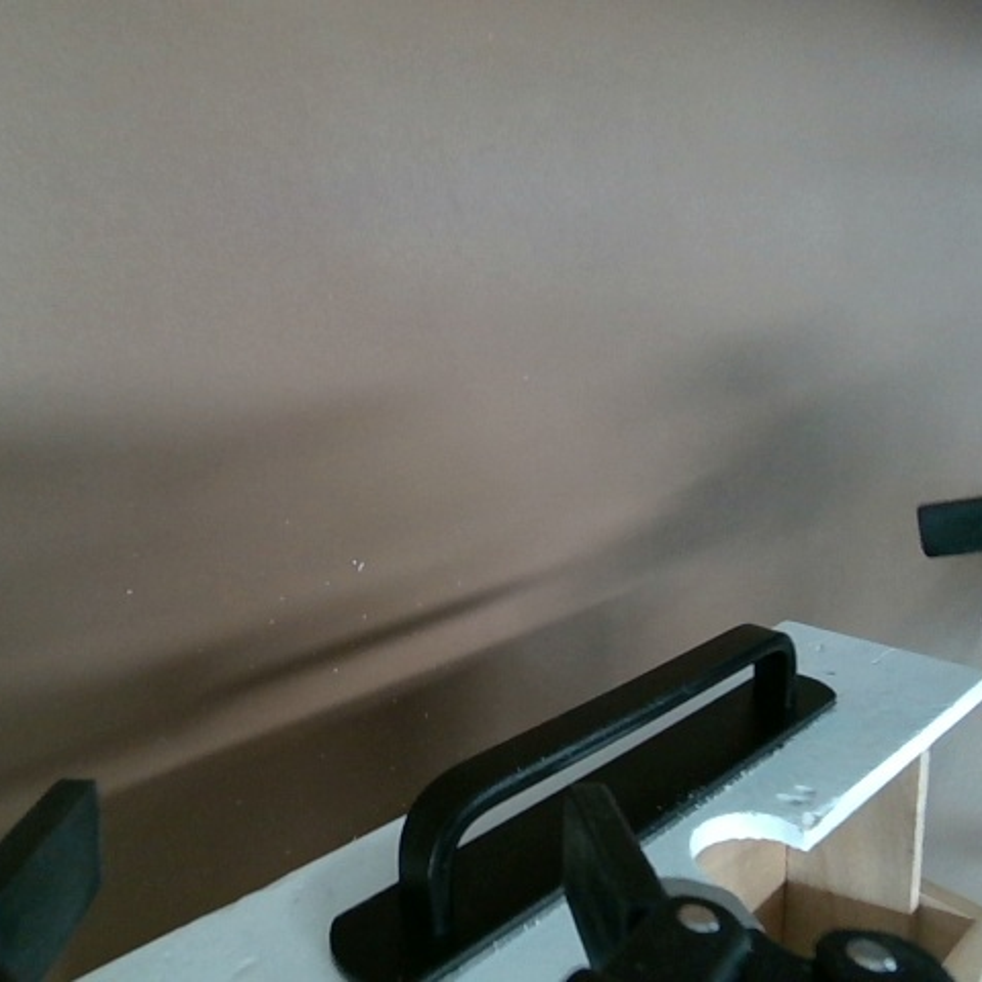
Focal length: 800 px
Operator: Within 2 centimetres, is the end effector aimed at the handle located at (463, 802)?
Robot: No
Operator: If I'm looking through this camera, how far away is the handle located at (463, 802) (cm)?
Robot: 19.2 centimetres
